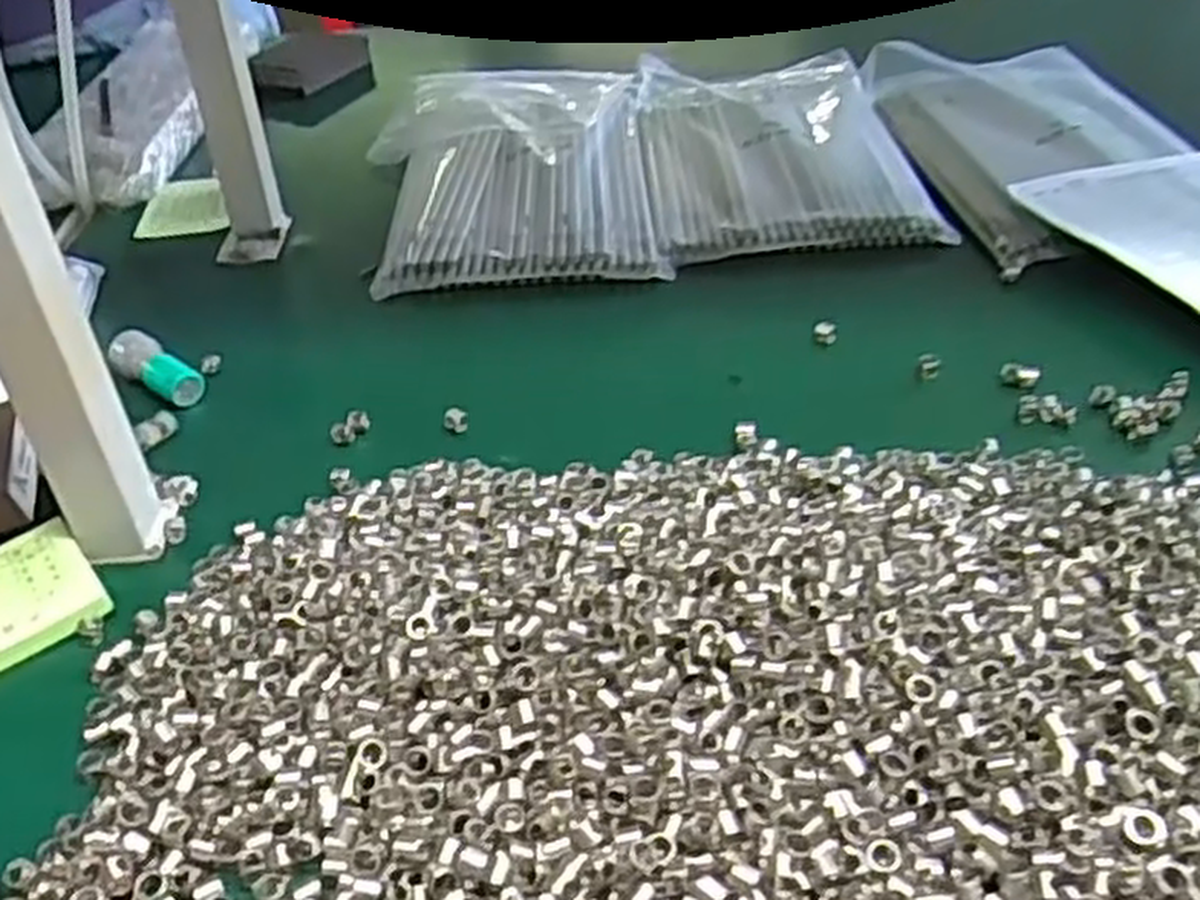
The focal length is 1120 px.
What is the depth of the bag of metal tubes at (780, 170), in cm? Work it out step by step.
Edge pixels: (663, 251), (958, 230)
Physical size ≈ 22.0 cm
Size in the image = √((958 - 663)² + (251 - 230)²) = 296 px
Distance from the camera = focal length · physical size / size in the image = 1120 · 22.0 / 296 = 83.2 cm
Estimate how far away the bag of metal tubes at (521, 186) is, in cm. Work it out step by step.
Edge pixels: (374, 274), (675, 274)
Physical size ≈ 21.8 cm
Size in the image = 675 - 374 = 301 px
Distance from the camera = focal length · physical size / size in the image = 1120 · 21.8 / 301 = 81.1 cm
